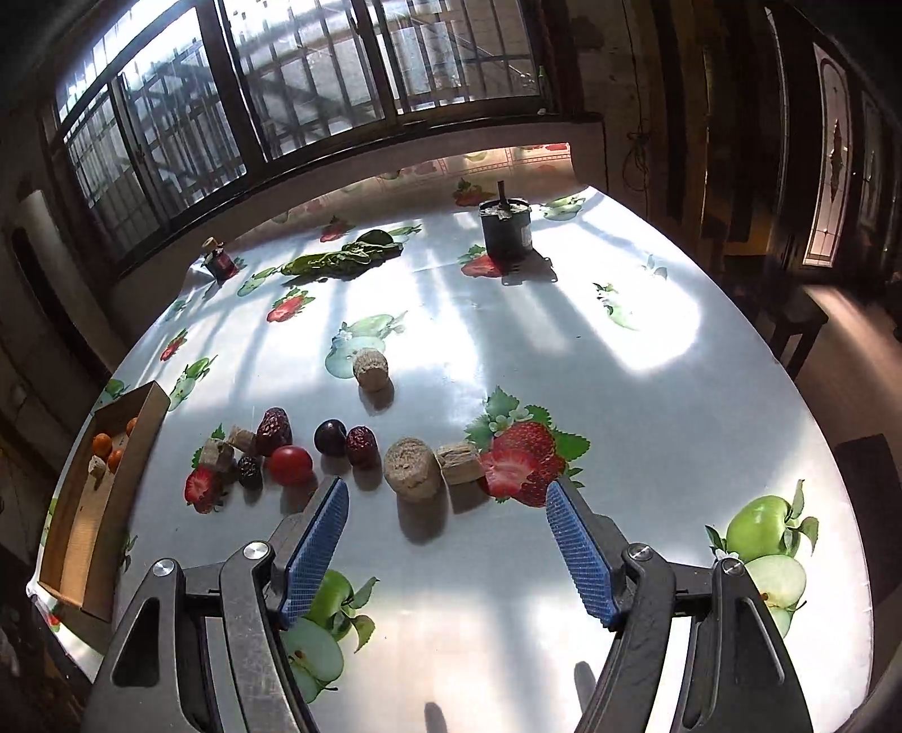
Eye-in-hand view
Q: Toward which side of the frame must the smaller tan block located at column 460, row 463 be moved to get to the red tomato located at column 289, row 466? Say left or right.
A: left
Q: The gripper's maximum opening is 6.5 cm. Is the cork-like cylinder too wide to go between the fingers? Reply YES or NO.
A: NO
Q: With the gripper camera view in mind, would the smaller tan block located at column 460, row 463 be narrower than 1 cm? Reply YES or NO.
A: NO
Q: Work out the camera-relative left/right, up/down and forward/back move that takes the cork-like cylinder located at column 412, row 468 to the spot where the dark plum located at column 330, row 437 is. In cm, please.
A: left: 6.1, up: 1.0, forward: 4.3
